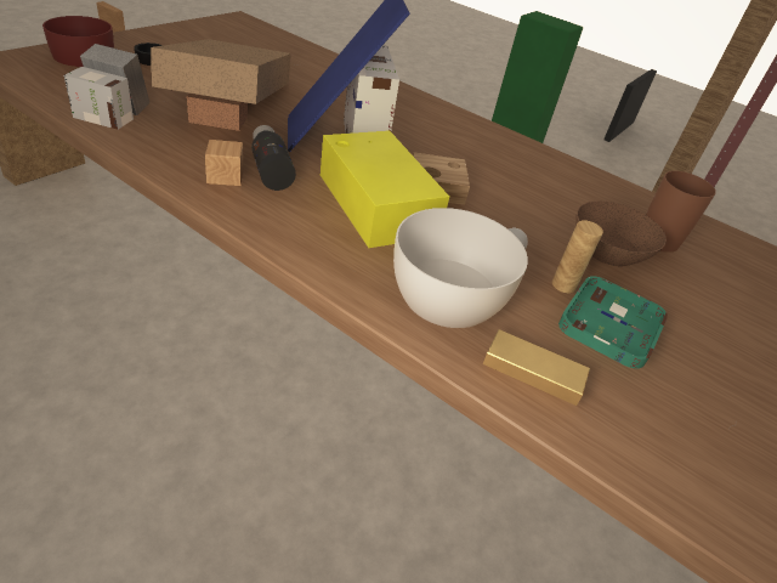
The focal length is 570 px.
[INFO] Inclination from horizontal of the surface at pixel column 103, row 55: 12 deg
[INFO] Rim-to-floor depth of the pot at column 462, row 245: 5.9 cm
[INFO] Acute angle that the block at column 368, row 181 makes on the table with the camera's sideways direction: 65 deg
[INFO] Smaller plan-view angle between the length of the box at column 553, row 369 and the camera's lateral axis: 26 deg
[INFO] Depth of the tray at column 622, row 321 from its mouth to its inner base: 1.1 cm
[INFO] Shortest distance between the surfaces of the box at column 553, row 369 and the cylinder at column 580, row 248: 11.9 cm
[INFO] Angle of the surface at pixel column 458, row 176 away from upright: 90 deg
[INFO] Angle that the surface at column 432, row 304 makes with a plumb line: 12 deg
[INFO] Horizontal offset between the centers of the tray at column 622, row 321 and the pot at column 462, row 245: 17.9 cm
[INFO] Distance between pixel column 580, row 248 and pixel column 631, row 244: 16.6 cm
